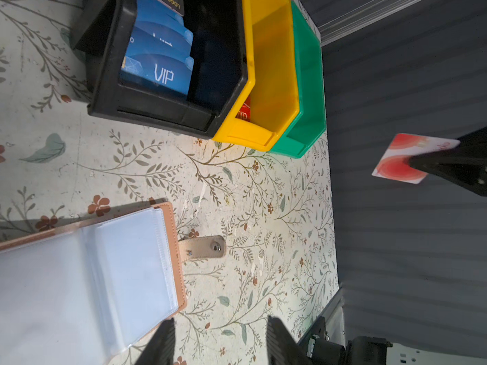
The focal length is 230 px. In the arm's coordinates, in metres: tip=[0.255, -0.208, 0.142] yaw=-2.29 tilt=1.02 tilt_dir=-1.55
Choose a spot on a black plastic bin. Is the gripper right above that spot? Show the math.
Black plastic bin: pixel (124, 100)
Where the gripper would land: (93, 288)
Offset right in the picture ≈ -0.005 m (as if seen from straight overhead; perspective puts the point's pixel right of the landing spot)
Offset up in the picture ≈ 0.122 m
Picture right, in the arm's axes = (cos(yaw), sin(yaw)) = (cos(-2.29), sin(-2.29)) = (-0.659, -0.752)
Picture up, in the arm's axes = (-sin(yaw), cos(yaw)) = (0.752, -0.659)
Move = offset right · picture right + offset up · picture up = -0.005 · (-0.659, -0.752) + 0.122 · (0.752, -0.659) = (0.095, -0.077) m
Target = tip + move = (0.255, -0.208) + (0.095, -0.077) = (0.350, -0.285) m
Length of the move = √(0.095² + (-0.077)²) = 0.122 m
Lined up (within 0.02 m)? 0.122 ≥ 0.02, so no
